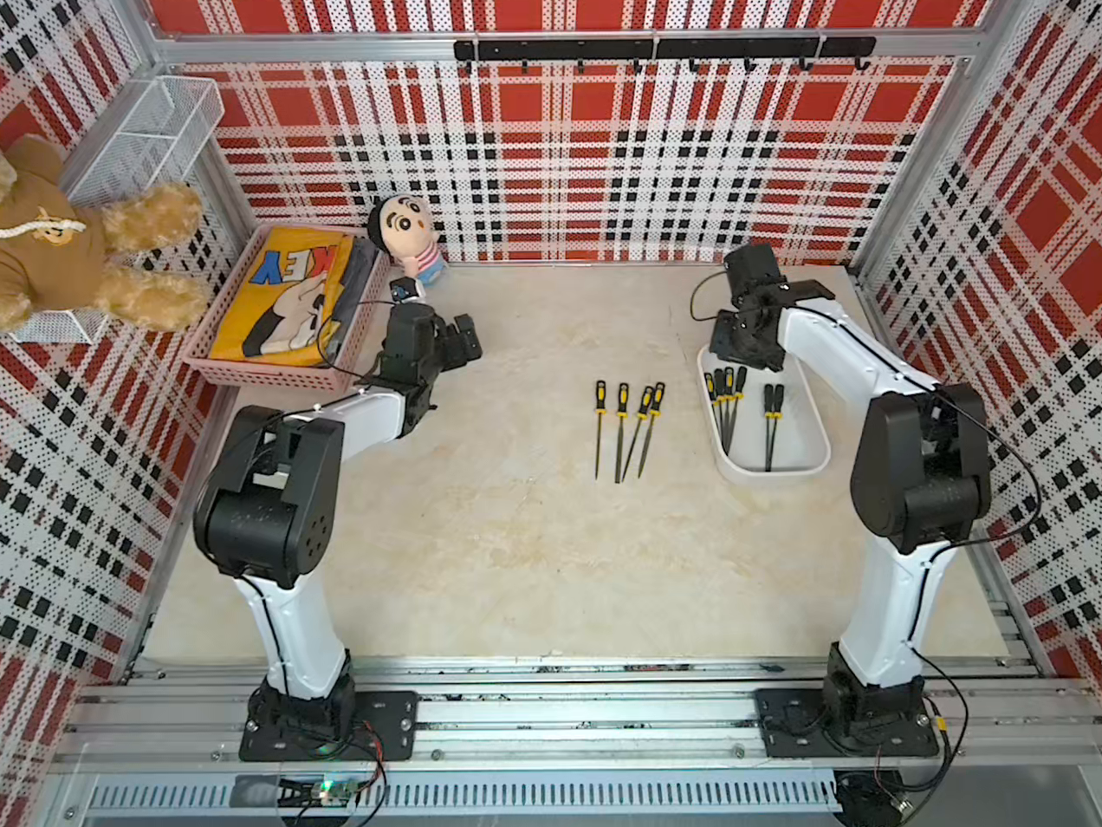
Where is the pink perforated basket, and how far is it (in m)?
(288, 375), 1.021 m
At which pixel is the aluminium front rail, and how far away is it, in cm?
(595, 706), 77.5 cm
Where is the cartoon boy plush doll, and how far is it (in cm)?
(401, 223), 110.6 cm
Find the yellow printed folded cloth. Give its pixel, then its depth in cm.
(285, 306), 108.7 cm
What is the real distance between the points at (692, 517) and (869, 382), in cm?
41.9
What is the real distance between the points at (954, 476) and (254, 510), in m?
0.582
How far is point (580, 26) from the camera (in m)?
0.911
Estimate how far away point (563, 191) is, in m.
1.169
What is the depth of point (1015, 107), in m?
0.892
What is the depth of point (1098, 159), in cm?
75.8
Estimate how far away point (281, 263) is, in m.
1.136
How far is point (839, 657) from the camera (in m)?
0.672
